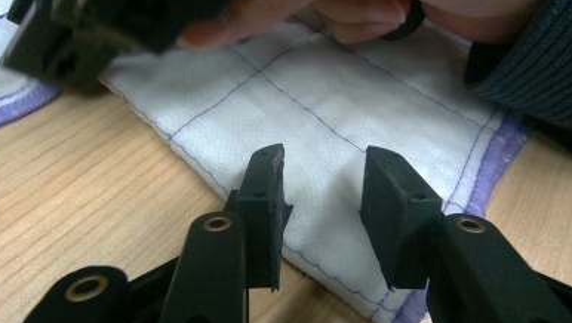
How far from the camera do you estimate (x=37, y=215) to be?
0.340ft

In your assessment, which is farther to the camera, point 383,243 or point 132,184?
point 132,184

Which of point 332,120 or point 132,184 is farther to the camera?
point 332,120

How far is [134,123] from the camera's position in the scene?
4.93 inches

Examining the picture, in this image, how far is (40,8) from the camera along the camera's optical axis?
0.10m

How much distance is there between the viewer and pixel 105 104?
5.07 inches

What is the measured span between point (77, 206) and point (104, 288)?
6.3 centimetres

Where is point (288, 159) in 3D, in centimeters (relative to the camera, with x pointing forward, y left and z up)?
(12.0, -0.1, 0.1)

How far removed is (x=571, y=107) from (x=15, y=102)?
0.21 m

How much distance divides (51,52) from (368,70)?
12.4cm

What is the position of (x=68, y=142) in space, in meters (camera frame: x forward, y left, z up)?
(0.118, 0.079, 0.007)

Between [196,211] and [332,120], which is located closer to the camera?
[196,211]

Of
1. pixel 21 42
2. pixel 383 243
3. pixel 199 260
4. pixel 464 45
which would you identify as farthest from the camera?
pixel 464 45

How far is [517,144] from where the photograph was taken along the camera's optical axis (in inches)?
5.28

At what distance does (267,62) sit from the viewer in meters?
0.14

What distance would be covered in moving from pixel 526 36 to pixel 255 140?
98 mm

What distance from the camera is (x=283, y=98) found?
137mm

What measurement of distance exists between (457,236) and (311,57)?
0.362 ft

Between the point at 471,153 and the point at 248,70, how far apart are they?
100 mm

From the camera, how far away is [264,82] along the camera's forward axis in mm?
139

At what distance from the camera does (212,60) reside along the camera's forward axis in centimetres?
13.9

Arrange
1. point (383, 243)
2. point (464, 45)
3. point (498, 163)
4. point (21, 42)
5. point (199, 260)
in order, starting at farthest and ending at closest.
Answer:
point (464, 45) → point (498, 163) → point (21, 42) → point (383, 243) → point (199, 260)

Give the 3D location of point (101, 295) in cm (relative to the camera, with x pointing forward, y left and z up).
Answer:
(5.4, 3.1, -2.2)
